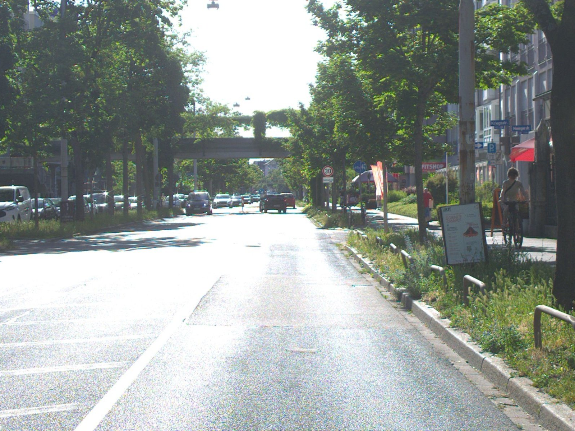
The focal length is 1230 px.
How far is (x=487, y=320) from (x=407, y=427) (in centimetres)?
508

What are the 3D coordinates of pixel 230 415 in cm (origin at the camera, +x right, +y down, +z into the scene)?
(-40, 141, 872)

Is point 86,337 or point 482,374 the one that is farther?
point 86,337

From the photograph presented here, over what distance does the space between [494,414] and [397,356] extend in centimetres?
361

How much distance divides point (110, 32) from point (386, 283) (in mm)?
33402

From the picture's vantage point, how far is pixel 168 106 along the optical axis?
235 feet

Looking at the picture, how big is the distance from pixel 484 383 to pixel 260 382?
190 centimetres

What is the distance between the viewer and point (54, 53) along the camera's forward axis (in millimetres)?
51147

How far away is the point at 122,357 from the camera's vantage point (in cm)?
1167

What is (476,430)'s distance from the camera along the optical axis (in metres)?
8.15

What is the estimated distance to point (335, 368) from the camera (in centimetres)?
1133

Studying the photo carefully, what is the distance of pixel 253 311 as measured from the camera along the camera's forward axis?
16.5 meters

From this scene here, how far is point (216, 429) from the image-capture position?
8.19m

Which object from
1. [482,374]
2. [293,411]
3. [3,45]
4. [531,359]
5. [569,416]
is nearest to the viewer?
[569,416]

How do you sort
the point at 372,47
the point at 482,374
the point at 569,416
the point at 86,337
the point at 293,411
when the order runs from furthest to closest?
the point at 372,47
the point at 86,337
the point at 482,374
the point at 293,411
the point at 569,416

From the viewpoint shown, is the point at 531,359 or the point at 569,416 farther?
the point at 531,359

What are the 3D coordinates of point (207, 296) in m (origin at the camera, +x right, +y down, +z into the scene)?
(-1.21, 1.22, 18.64)

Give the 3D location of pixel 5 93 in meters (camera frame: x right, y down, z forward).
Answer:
(-8.28, -3.55, 36.18)

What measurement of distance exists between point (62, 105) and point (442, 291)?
33015mm

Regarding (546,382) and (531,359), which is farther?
(531,359)

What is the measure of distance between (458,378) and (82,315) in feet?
20.9

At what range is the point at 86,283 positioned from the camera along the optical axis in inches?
806

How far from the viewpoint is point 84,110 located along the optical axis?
4895cm
